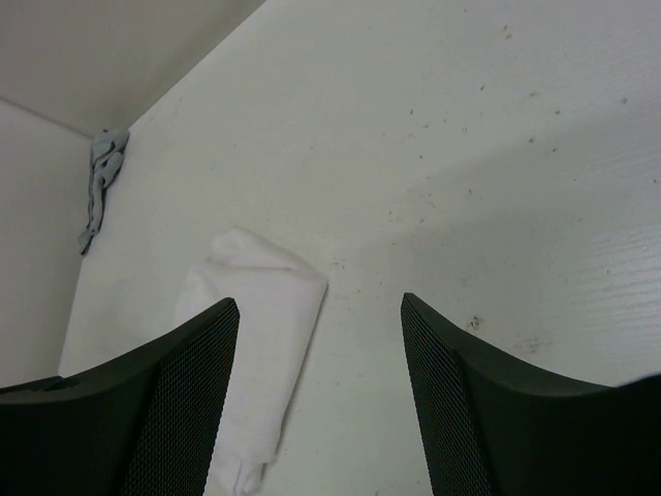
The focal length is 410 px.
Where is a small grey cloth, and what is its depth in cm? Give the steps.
Pixel: (108, 145)
Edge pixels: (85, 253), (112, 130)
Apparent size = sqrt((112 - 85)^2 + (253 - 130)^2) = 126 px
Actual size: about 22.9 cm
Distance = focal length * actual size / apparent size = 410 * 22.9 / 126 = 74.5 cm
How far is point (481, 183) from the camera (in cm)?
24.6
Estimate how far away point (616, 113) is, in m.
0.205
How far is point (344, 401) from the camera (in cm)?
27.2
